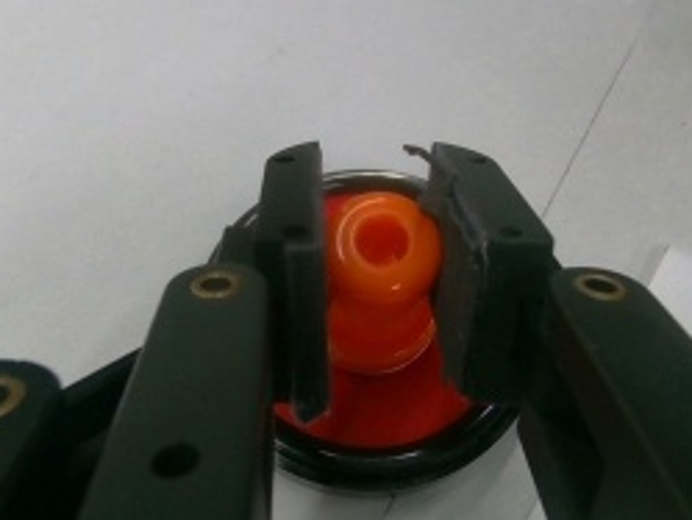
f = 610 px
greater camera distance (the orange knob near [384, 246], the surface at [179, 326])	The orange knob near [384, 246]
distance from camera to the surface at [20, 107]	16.2 cm
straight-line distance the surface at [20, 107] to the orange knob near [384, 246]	12.0 cm
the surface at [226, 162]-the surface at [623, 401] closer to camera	The surface at [623, 401]
